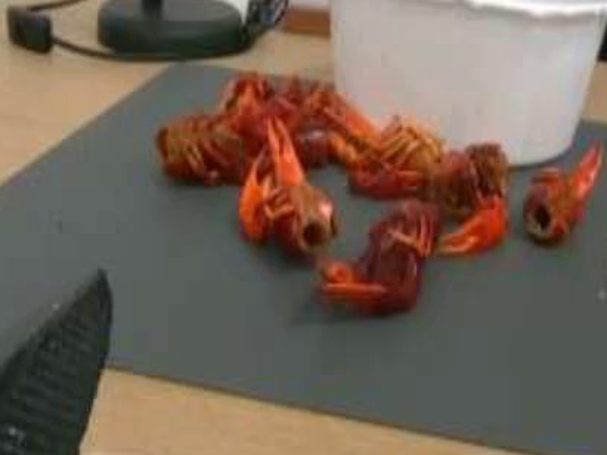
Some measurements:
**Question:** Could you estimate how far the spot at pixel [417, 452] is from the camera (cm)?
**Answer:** 26.4 cm.

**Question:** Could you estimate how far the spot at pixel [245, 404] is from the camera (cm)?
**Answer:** 28.0 cm.

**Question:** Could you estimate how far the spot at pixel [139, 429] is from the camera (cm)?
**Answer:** 26.6 cm.

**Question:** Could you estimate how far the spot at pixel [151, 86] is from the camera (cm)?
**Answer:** 59.4 cm.

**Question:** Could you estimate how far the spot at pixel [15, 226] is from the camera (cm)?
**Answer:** 38.4 cm.

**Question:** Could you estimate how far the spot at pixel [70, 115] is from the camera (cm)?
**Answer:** 53.1 cm.

